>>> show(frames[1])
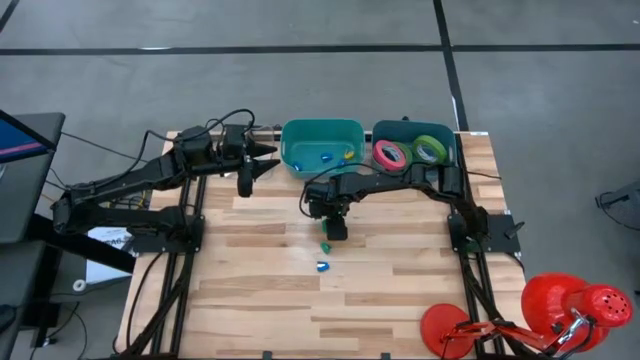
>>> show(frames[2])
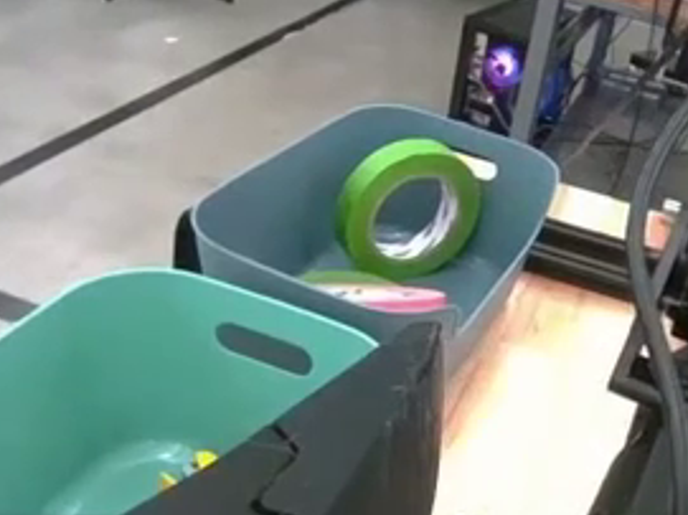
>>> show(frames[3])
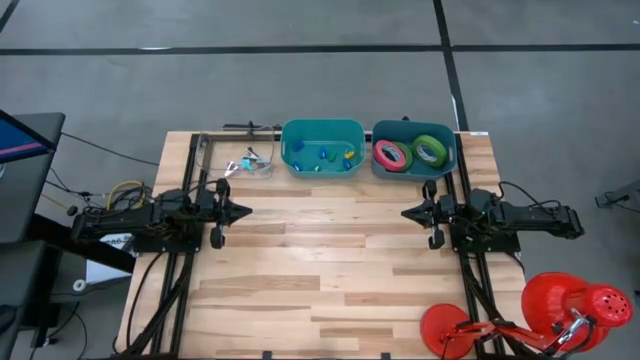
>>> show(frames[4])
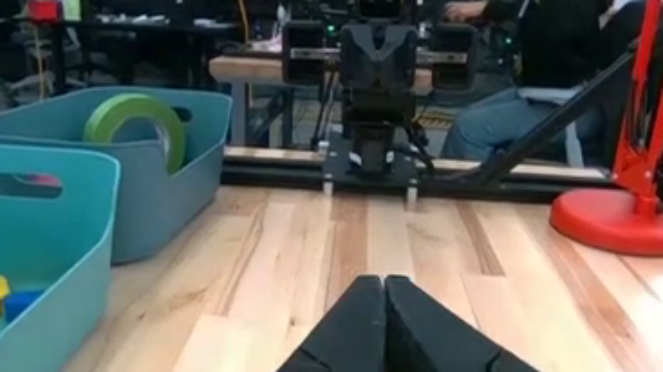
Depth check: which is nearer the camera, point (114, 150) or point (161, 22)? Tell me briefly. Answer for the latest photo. Looks like point (114, 150).
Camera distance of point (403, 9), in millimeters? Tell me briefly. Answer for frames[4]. The depth is 582 millimeters.
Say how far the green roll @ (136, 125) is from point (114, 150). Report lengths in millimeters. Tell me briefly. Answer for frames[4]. Roughly 226 millimeters in a straight line.
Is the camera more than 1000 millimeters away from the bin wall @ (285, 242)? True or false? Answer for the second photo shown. false
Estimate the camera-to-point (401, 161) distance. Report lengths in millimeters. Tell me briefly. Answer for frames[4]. Depth: 783 millimeters.
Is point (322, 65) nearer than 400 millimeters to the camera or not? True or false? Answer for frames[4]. false
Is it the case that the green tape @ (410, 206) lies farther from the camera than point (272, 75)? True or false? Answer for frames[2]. false
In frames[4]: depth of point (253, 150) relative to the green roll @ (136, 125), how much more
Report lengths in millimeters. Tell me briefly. Something like 212 millimeters.
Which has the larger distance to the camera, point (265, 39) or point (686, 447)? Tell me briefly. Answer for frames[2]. Point (265, 39), by depth.
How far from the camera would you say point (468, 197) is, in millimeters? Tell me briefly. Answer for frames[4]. About 758 millimeters from the camera.
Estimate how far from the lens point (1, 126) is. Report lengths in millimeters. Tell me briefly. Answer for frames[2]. 2636 millimeters, roughly.
